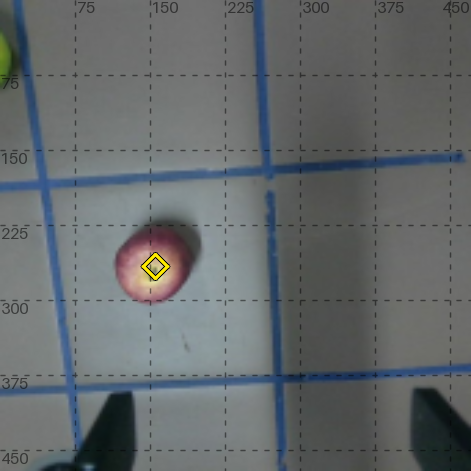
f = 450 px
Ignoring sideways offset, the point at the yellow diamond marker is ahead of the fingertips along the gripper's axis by 27.9 centimeters.
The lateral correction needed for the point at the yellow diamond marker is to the left.
